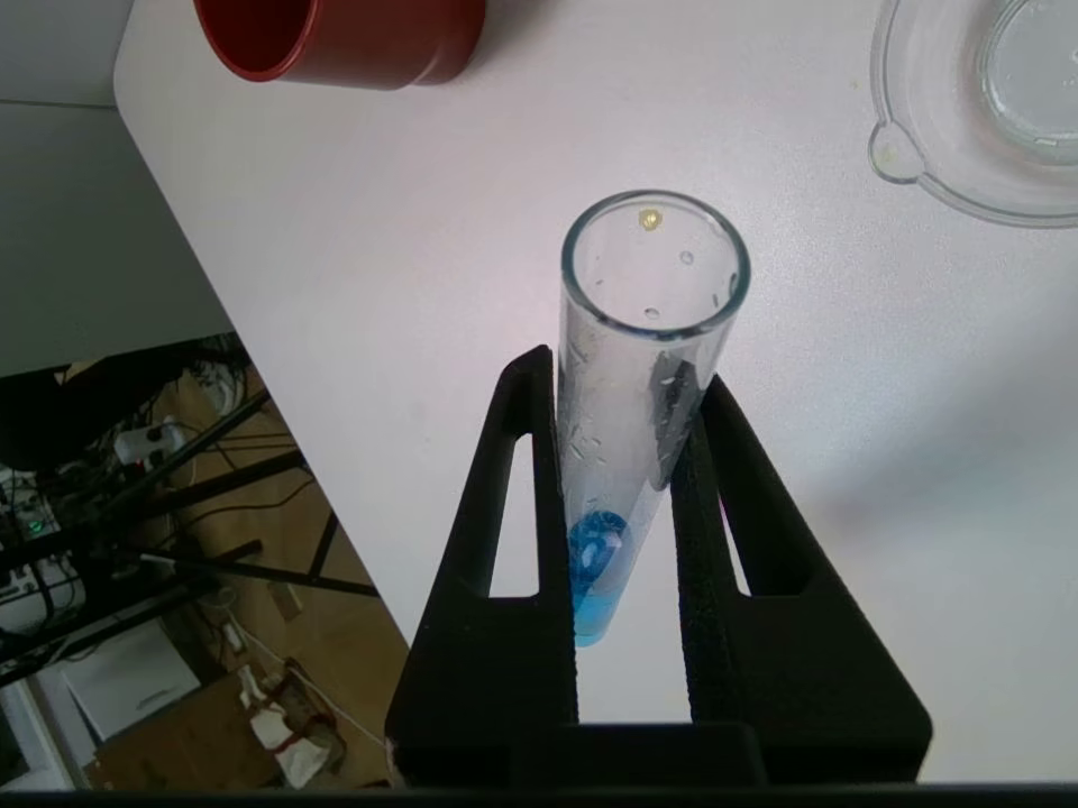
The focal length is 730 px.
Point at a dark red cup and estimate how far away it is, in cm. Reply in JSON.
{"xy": [344, 39], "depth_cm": 25.6}
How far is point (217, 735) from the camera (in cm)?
215.6
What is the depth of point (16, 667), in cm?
203.1
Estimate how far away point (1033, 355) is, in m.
0.221
